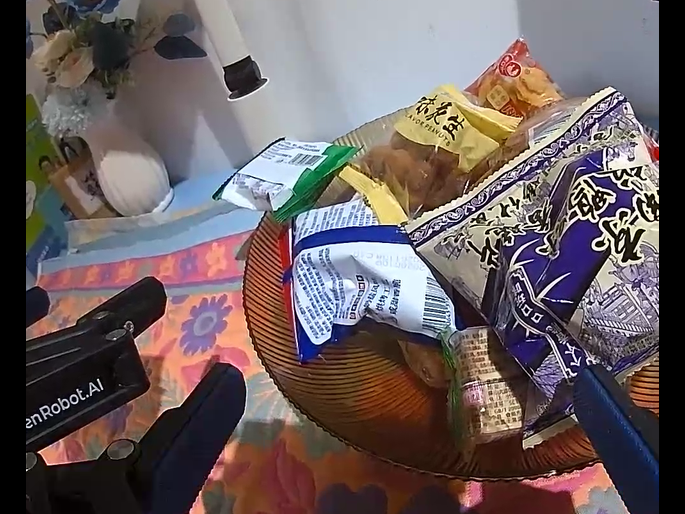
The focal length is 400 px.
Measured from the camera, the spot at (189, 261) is 14 inches away.
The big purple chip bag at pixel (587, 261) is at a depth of 4 inches.
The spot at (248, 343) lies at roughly 11 inches from the camera.
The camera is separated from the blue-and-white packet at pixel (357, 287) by 7 inches.
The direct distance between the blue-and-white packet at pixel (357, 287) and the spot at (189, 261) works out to 9 inches.
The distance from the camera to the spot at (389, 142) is 8 inches.
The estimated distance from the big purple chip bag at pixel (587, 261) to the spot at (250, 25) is 15 inches.
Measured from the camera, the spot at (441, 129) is 7 inches away.
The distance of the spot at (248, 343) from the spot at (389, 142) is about 7 inches.
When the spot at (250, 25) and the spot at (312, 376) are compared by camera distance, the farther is the spot at (250, 25).
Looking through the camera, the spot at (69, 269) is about 18 inches away.
